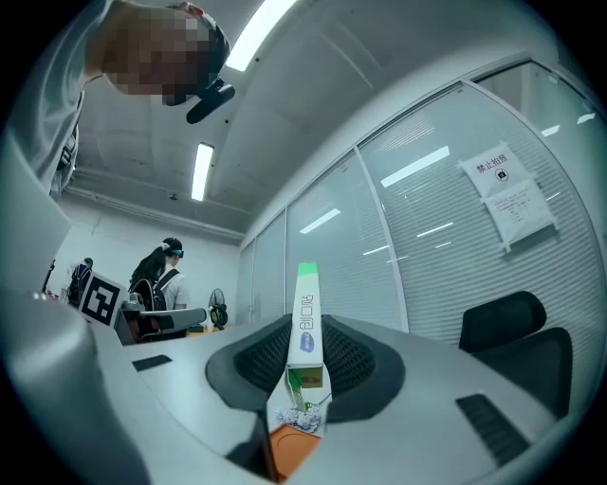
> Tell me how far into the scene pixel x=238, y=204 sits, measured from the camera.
400.7 centimetres.
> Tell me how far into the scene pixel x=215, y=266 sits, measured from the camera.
349.0 centimetres.
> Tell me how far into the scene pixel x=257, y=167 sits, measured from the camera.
294.0 centimetres.
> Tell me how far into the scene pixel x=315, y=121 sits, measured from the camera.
211.2 centimetres.
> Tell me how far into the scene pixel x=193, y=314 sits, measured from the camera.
18.3 centimetres.
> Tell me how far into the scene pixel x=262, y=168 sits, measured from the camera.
297.7 centimetres.
